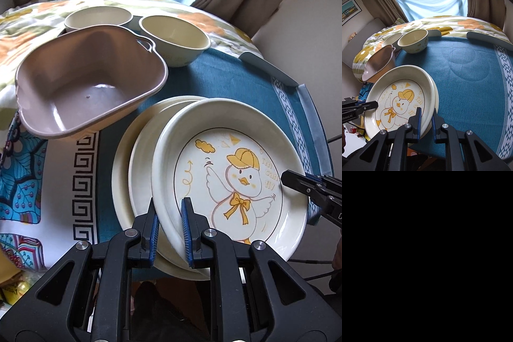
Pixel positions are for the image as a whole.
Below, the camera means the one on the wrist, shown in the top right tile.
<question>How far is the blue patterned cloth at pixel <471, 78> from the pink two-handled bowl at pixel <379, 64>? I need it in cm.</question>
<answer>34.2 cm</answer>
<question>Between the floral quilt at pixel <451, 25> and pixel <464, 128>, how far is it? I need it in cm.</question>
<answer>80.2 cm</answer>
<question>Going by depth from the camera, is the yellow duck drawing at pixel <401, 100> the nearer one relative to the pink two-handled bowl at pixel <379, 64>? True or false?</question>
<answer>true</answer>
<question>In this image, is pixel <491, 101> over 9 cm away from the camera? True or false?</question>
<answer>true</answer>
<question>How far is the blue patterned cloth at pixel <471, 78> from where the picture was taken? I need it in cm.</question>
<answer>16.7 cm</answer>
